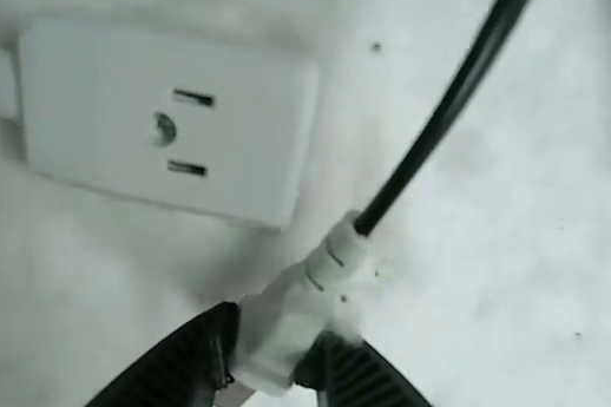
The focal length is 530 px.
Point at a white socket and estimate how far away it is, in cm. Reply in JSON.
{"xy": [163, 126], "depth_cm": 9.1}
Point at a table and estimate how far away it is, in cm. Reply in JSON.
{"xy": [518, 361], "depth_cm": 13.1}
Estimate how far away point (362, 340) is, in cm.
11.6
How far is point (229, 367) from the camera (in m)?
0.12
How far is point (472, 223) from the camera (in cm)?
11.4
